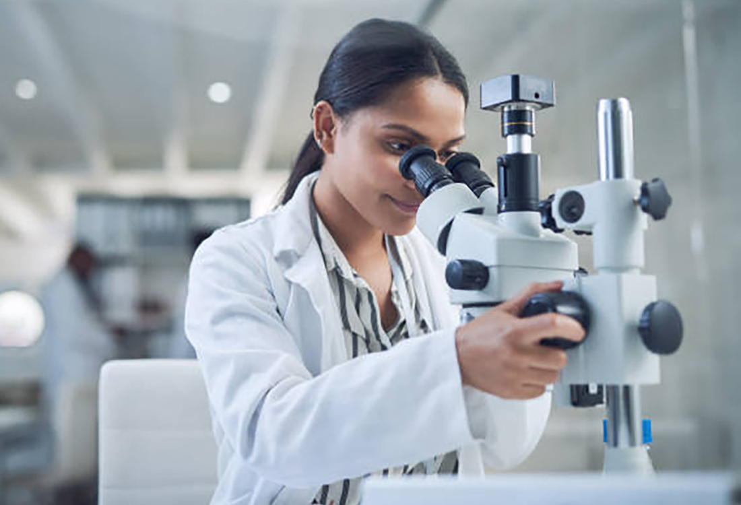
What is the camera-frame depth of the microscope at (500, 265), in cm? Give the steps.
Edge pixels: (482, 91), (653, 469)
Physical size across the line of sight ≈ 38.0 cm
Size in pixels = √((653 - 482)² + (469 - 91)²) = 415 px
Focal length ≈ 710 px
Depth = focal length × physical size / size in pixels = 710 × 38.0 / 415 = 65.0 cm
